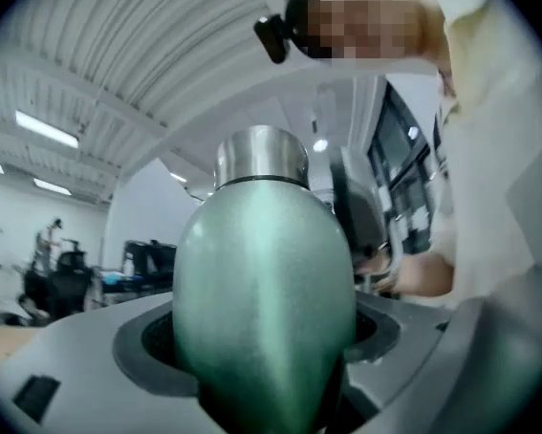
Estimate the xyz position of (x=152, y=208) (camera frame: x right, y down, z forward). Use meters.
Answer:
(-2.794, -0.208, 2.790)

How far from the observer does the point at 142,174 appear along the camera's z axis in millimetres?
2549

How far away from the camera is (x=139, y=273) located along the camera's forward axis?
80.75 inches

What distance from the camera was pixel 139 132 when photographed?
1.498m

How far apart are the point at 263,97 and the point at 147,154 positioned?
1.940m

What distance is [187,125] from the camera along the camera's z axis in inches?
56.82

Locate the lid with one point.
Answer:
(263, 155)

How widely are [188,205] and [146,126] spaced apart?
3.228 metres

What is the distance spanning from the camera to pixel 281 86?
1149mm

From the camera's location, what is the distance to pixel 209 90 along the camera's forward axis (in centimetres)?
124.4

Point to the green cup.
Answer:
[265,312]

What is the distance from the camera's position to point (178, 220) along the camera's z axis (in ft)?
11.981

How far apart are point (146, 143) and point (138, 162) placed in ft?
1.234

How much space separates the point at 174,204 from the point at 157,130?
2.556m

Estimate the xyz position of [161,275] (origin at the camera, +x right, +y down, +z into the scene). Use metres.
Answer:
(-2.101, 1.133, 2.210)

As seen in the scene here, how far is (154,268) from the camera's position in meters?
2.263
